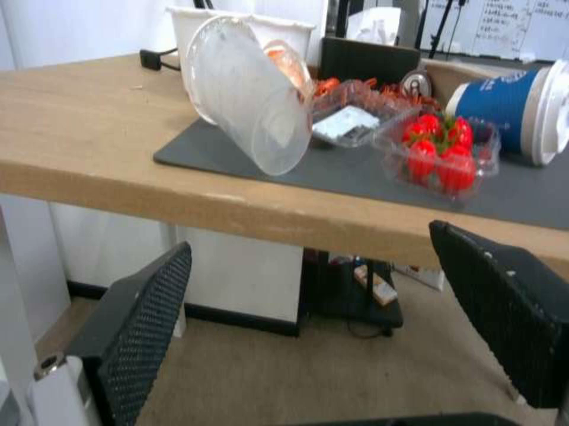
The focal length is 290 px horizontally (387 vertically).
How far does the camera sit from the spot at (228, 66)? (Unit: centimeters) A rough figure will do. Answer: 25 centimeters
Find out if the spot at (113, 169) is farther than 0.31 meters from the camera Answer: No
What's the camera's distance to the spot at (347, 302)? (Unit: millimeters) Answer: 1166 millimeters
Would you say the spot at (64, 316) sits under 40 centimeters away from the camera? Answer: No
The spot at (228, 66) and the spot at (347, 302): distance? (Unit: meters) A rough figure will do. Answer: 1.03 meters
